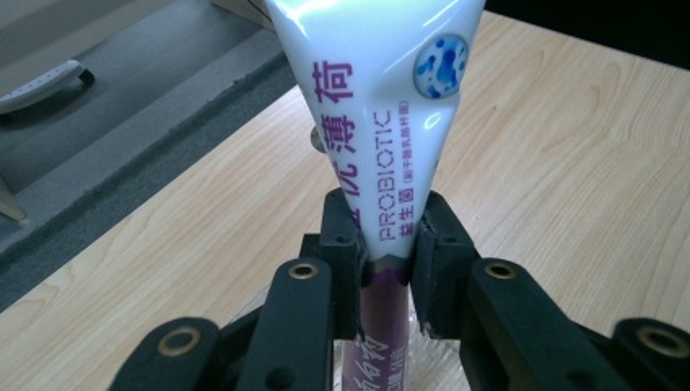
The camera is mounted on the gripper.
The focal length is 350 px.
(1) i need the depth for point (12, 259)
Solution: 102 centimetres
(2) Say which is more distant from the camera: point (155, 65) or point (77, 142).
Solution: point (155, 65)
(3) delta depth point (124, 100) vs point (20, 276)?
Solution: 38 centimetres
